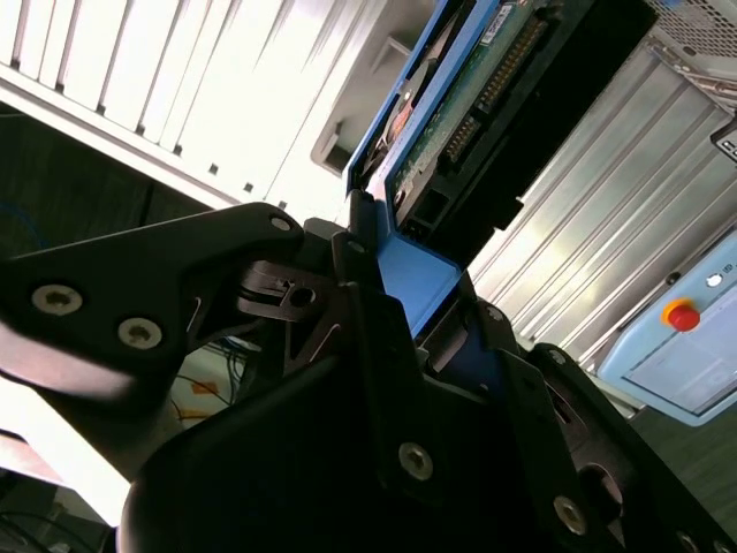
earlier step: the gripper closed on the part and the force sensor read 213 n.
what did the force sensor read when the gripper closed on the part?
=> it read 213 n.
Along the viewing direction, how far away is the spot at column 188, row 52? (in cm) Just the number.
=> 42.2
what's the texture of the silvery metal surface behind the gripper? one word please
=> ridged
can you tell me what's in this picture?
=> a black robot gripper is holding a blue-framed piece of electronics with a circuit board, with ridged metal surfaces and a light blue panel with a red button in the background.
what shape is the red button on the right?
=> it's round.
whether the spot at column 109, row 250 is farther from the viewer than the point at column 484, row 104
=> Nope.
